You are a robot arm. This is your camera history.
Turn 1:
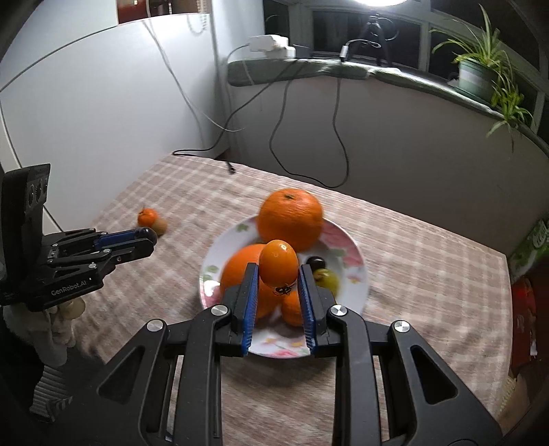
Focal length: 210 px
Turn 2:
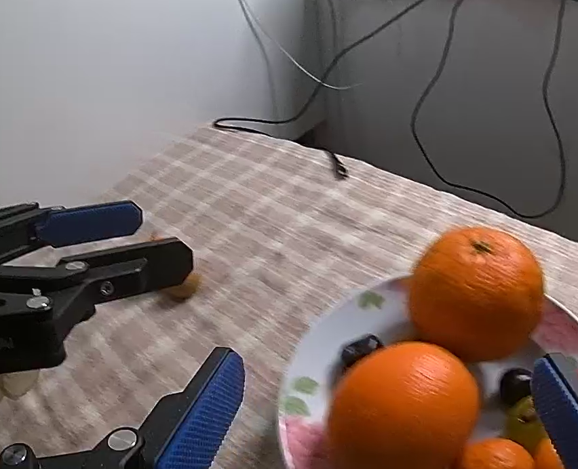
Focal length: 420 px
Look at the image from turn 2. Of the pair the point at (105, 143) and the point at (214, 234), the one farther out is the point at (105, 143).
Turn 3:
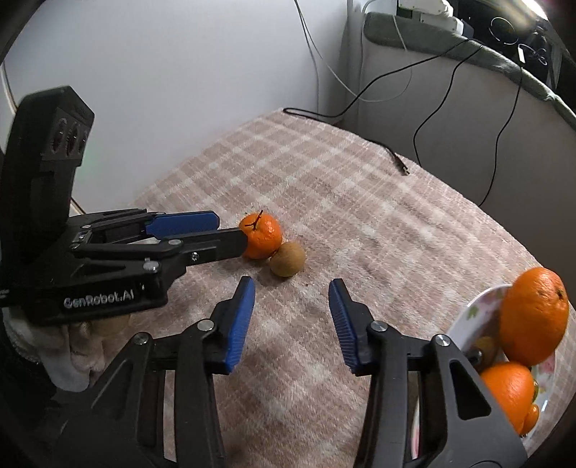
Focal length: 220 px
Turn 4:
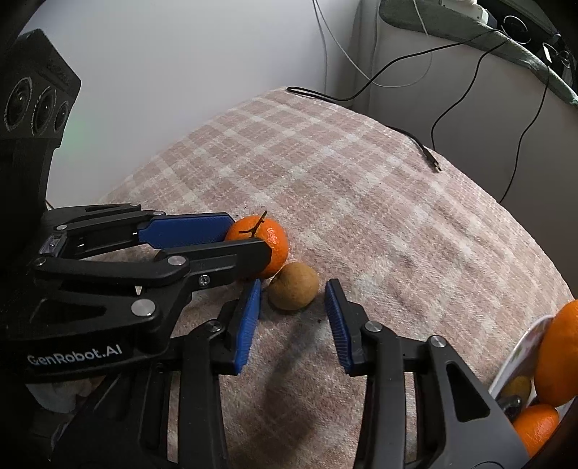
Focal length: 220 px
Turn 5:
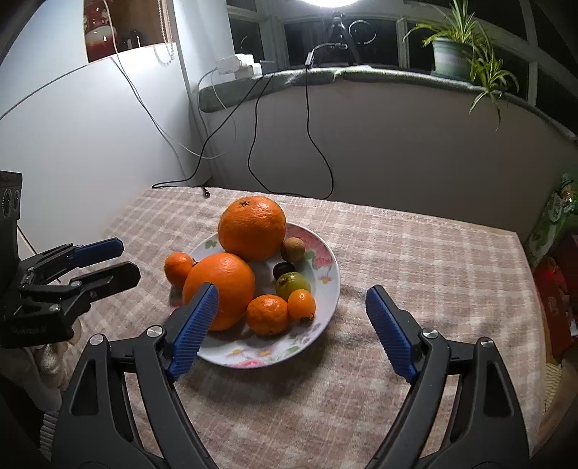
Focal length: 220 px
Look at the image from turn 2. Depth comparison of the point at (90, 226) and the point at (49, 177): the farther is the point at (49, 177).
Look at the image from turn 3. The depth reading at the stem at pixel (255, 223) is seven inches.
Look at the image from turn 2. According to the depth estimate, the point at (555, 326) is eight inches from the camera.
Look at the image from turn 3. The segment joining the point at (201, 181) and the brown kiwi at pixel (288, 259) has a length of six inches.
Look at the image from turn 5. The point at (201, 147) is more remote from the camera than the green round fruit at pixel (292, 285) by twenty inches.
